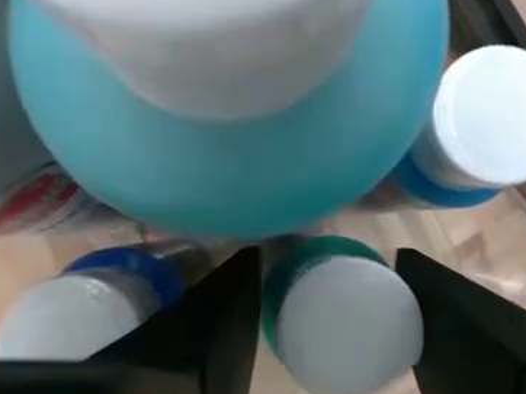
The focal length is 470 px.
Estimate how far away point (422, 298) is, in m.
0.09
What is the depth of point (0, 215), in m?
0.08
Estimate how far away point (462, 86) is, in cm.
8.4
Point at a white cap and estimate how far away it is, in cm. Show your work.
Pixel: (350, 322)
Endpoints: (290, 369), (405, 286)
Apparent size = sqrt((405 - 290)**2 + (369 - 286)**2) = 142 px
True size ~ 2.5 cm
Distance from the camera = focal length * true size / apparent size = 470 * 2.5 / 142 = 8.3 cm
